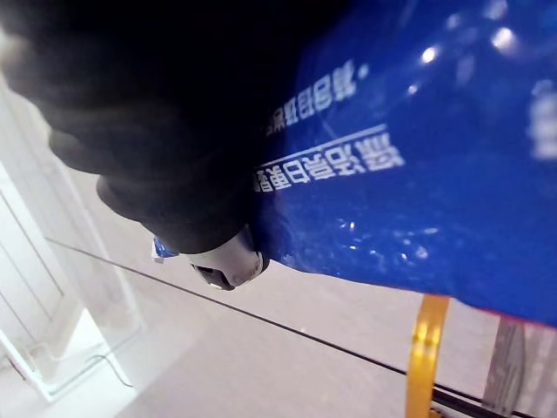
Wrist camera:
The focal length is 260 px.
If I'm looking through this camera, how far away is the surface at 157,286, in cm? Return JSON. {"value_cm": 58.3}
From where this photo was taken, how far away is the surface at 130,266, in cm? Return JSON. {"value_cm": 62.0}
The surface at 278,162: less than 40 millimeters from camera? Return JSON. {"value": false}
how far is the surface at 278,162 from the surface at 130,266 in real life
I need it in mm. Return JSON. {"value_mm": 658}
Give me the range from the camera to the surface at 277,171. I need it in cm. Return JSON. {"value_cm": 7.1}
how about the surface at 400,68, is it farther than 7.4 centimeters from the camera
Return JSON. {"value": false}
